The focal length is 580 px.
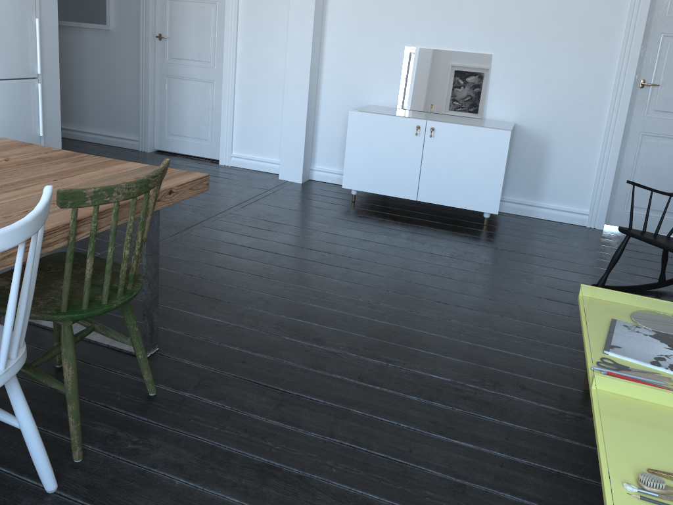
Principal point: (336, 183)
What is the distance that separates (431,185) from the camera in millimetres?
4313

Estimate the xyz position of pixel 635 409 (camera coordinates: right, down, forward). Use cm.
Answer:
(453, 342, 875)

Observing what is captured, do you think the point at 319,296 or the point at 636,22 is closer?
the point at 319,296

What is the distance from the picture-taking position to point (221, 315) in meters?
2.60

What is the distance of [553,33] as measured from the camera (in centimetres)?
434

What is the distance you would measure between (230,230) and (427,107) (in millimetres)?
1970

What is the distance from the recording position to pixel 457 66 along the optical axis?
4.61 meters

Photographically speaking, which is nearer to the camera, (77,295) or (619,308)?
(77,295)

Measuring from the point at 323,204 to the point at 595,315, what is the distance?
20.2 ft

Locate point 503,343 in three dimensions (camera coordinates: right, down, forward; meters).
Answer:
(0.74, 0.71, 2.57)

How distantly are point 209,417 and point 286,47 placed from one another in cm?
373

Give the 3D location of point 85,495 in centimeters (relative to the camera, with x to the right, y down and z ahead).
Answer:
(-67, 84, 155)

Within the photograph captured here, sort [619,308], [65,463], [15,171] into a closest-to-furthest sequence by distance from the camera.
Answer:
[65,463], [15,171], [619,308]

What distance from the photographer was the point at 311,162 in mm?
5206

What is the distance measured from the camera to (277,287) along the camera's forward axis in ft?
9.64

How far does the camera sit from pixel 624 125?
4279 mm

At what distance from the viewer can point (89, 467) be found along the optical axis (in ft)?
5.42

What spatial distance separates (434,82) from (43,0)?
2.93 m

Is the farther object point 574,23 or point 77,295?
point 574,23

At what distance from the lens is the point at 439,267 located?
3406mm

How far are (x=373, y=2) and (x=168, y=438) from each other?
381cm

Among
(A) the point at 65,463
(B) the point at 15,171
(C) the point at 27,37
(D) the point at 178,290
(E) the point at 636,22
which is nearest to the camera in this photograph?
(A) the point at 65,463

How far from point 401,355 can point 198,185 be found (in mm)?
1083
